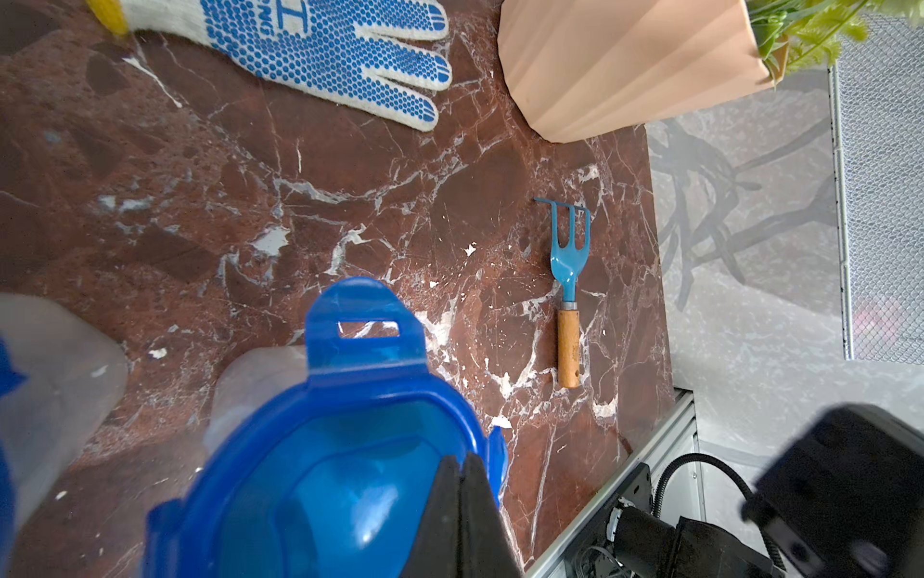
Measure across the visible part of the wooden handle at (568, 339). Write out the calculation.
Actual size: about 8.0 cm
Opposite edges: (568, 387), (569, 309)
Size in the image = sqrt((569 - 568)^2 + (387 - 309)^2) = 78 px
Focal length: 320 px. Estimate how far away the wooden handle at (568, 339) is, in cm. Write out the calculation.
Distance from the camera = focal length * actual size / size in the image = 320 * 8.0 / 78 = 32.8 cm
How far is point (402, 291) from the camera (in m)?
0.25
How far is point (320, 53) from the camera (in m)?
0.21
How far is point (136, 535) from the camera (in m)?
0.16
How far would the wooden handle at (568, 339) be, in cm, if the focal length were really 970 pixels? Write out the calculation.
Distance from the camera = focal length * actual size / size in the image = 970 * 8.0 / 78 = 99.5 cm
